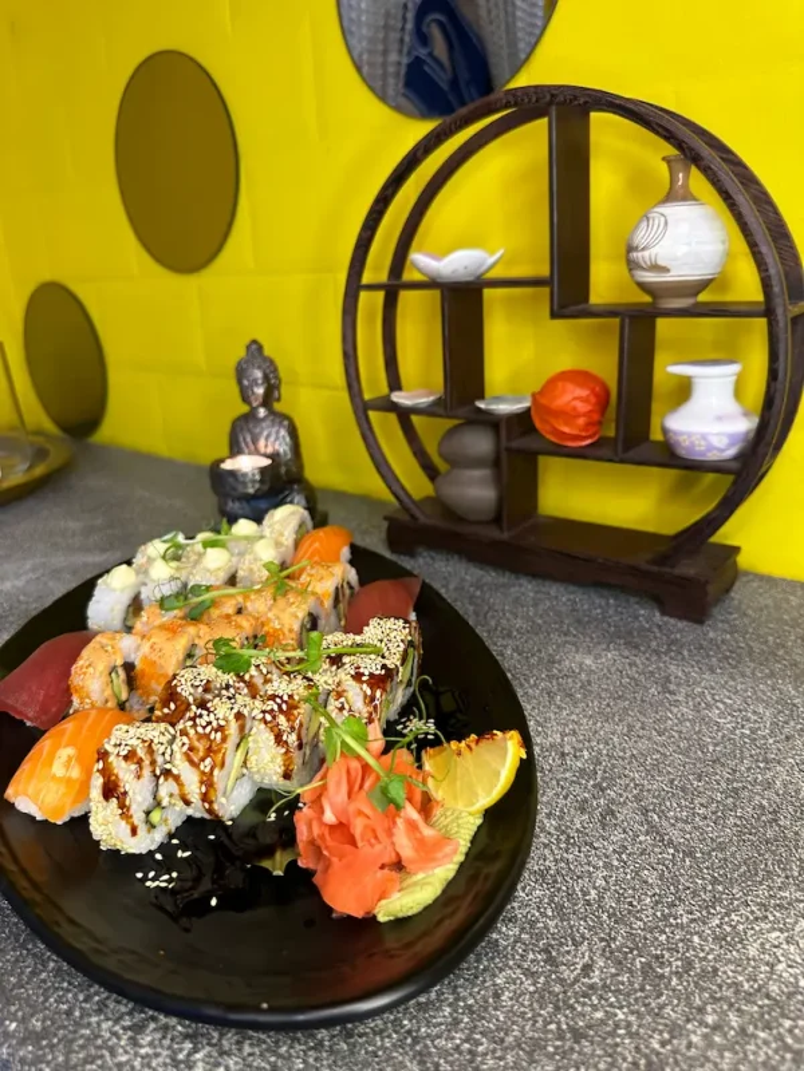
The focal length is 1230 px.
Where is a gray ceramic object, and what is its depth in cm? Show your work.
Pixel: (469, 473)
Opposite edges: (466, 425), (473, 521)
Apparent span = sqrt((473 - 466)^2 + (521 - 425)^2) = 96 px
True span: about 5.8 cm
Distance = focal length * true span / apparent span = 1230 * 5.8 / 96 = 74.3 cm
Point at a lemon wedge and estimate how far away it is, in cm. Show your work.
Pixel: (473, 770)
Opposite edges: (428, 787), (524, 750)
Apparent span = sqrt((524 - 428)^2 + (787 - 750)^2) = 103 px
True span: about 4.2 cm
Distance = focal length * true span / apparent span = 1230 * 4.2 / 103 = 50.2 cm
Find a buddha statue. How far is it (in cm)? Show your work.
Pixel: (261, 445)
Opposite edges: (257, 342), (260, 520)
Apparent span = sqrt((260 - 257)^2 + (520 - 342)^2) = 178 px
True span: about 11.5 cm
Distance = focal length * true span / apparent span = 1230 * 11.5 / 178 = 79.5 cm
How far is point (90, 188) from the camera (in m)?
1.050
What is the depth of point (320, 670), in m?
0.545
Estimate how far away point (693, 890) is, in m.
0.482
